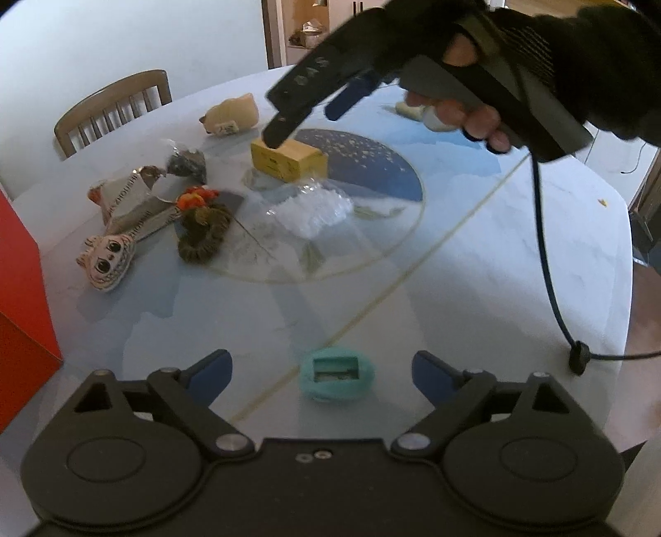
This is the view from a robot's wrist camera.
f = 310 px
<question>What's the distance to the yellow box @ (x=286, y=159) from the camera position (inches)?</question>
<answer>10.0 in</answer>
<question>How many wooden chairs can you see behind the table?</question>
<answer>There is one wooden chair.</answer>
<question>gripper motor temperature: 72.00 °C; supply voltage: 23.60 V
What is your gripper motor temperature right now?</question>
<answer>My gripper motor temperature is 72.00 °C.</answer>
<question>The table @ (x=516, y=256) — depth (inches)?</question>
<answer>8.5 in</answer>
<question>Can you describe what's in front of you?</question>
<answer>A pale table holds a scatter of small items, including a yellow box and a clear plastic bag, while a hand holds a black gripper device with a cable over it and my own gripper's two jaws are at the bottom of the view.</answer>
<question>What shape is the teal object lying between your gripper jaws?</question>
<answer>It is oval, with a rectangular opening in it.</answer>
